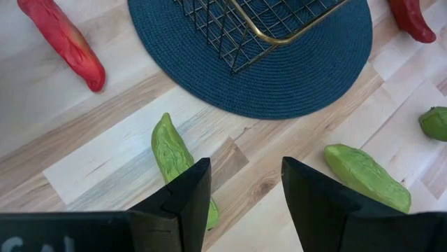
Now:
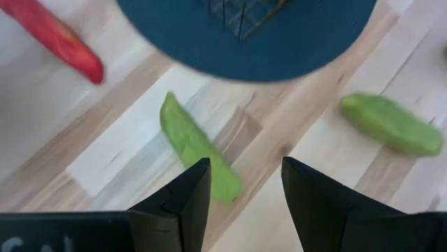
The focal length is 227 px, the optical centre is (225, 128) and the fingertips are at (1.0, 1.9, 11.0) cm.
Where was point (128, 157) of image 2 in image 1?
[113, 168]
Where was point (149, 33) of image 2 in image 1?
[156, 55]
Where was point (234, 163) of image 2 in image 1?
[216, 192]
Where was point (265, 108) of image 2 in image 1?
[253, 143]
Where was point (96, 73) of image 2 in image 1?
[98, 81]
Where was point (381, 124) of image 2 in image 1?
[358, 177]
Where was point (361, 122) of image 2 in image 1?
[340, 172]
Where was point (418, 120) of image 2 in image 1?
[391, 178]
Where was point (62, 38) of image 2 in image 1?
[71, 43]
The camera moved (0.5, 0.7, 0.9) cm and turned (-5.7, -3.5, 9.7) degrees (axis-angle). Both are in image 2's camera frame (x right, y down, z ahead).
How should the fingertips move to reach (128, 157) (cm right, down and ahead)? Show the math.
In image 1: (113, 168)
Lens distortion: small
With the camera's turn undone = (113, 168) rotated by (5.7, 3.5, -9.7) degrees = (137, 161)
Parallax in x = 137 - 128 = 9 px, too small to triangulate
Estimated depth ≈ 25.2 cm
Right of the camera = (x - centre x) * depth / focal length = (128 - 225) * 25.2 / 227 = -10.8 cm
Down from the camera = (y - centre y) * depth / focal length = (157 - 128) * 25.2 / 227 = 3.2 cm
Offset = (right, down, depth) - fingertips = (-10.8, 3.2, 25.2) - (1.0, 1.9, 11.0) = (-11.8, 1.3, 14.2) cm
Would the fingertips close on that exact spot? no
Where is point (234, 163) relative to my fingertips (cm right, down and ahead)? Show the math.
In image 1: (216, 192)
Lens distortion: small
With the camera's turn undone = (216, 192) rotated by (5.7, 3.5, -9.7) degrees = (239, 168)
Parallax in x = 239 - 234 = 5 px, too small to triangulate
Estimated depth ≈ 26.4 cm
Right of the camera = (x - centre x) * depth / focal length = (234 - 225) * 26.4 / 227 = 1.0 cm
Down from the camera = (y - centre y) * depth / focal length = (163 - 128) * 26.4 / 227 = 4.1 cm
Offset = (right, down, depth) - fingertips = (1.0, 4.1, 26.4) - (1.0, 1.9, 11.0) = (0.0, 2.2, 15.4) cm
Would the fingertips close on that exact spot? no
